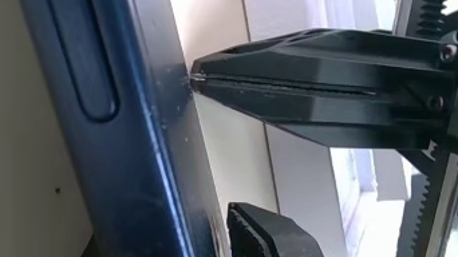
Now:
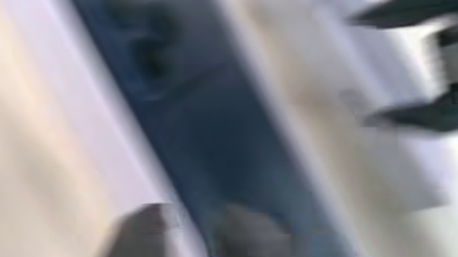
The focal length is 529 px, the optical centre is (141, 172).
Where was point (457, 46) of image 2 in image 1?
out of view
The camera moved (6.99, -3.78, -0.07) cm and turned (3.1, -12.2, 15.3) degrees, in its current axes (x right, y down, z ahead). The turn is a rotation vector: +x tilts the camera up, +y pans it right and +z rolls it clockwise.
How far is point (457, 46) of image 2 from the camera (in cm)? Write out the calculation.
In image 1: out of view, so can't triangulate
Depth ≈ 24.7 cm
